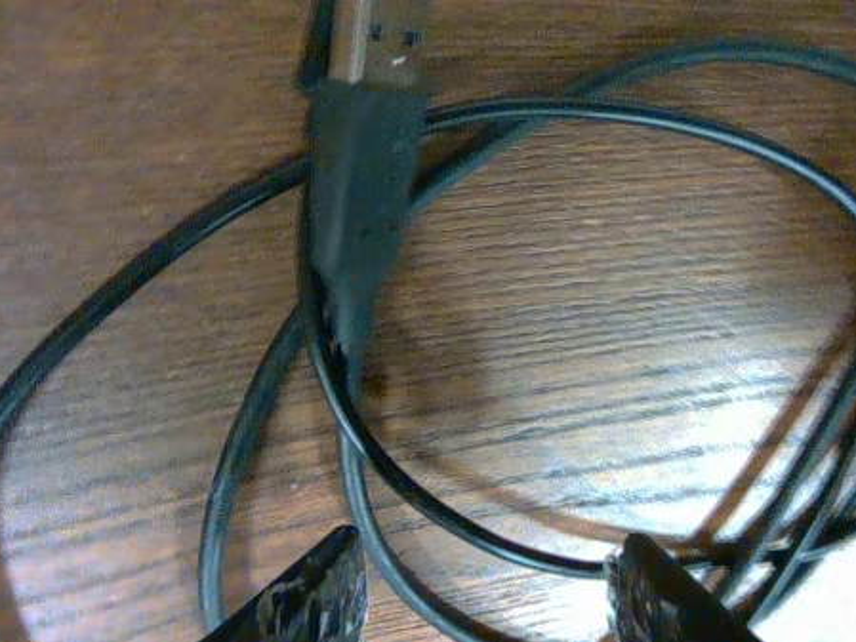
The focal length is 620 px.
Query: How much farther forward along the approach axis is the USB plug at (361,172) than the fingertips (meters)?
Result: 0.013
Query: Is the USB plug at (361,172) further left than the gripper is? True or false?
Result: True
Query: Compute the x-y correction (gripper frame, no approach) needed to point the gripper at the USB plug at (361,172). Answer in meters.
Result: left by 0.018 and up by 0.056
